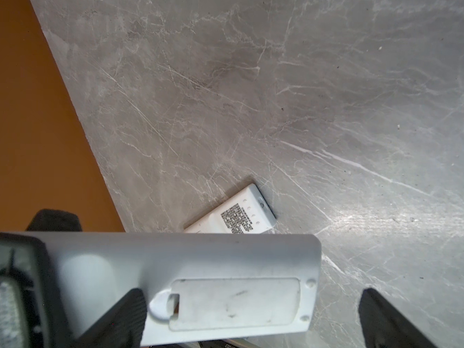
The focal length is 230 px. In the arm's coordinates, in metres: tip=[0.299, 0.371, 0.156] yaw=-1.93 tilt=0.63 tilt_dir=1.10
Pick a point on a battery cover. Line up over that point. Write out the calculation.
Battery cover: pixel (237, 302)
Where the gripper would land: (277, 269)
Offset right in the image ≈ -0.012 m
Offset up in the image ≈ -0.012 m
Image right, in the arm's axes = (cos(yaw), sin(yaw)) = (cos(-1.93), sin(-1.93)) = (-0.352, -0.936)
Image up, in the arm's axes = (-sin(yaw), cos(yaw)) = (0.936, -0.352)
Move = offset right × image right + offset up × image up = -0.012 × (-0.352, -0.936) + (-0.012) × (0.936, -0.352) = (-0.007, 0.015) m
New position = tip + move = (0.299, 0.371) + (-0.007, 0.015) = (0.292, 0.386) m
Distance to move = √((-0.007)² + 0.015²) = 0.017 m
Lined up already (within 0.02 m)? 0.017 < 0.02, so yes
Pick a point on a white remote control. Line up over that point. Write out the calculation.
White remote control: pixel (183, 265)
Where the gripper would land: (277, 269)
Offset right in the image ≈ -0.031 m
Offset up in the image ≈ 0.008 m
Image right, in the arm's axes = (cos(yaw), sin(yaw)) = (cos(-1.93), sin(-1.93)) = (-0.352, -0.936)
Image up, in the arm's axes = (-sin(yaw), cos(yaw)) = (0.936, -0.352)
Move = offset right × image right + offset up × image up = -0.031 × (-0.352, -0.936) + 0.008 × (0.936, -0.352) = (0.018, 0.026) m
New position = tip + move = (0.299, 0.371) + (0.018, 0.026) = (0.317, 0.397) m
Distance to move = √(0.018² + 0.026²) = 0.032 m
Lined up already (within 0.02 m)? 0.032 ≥ 0.02, so no
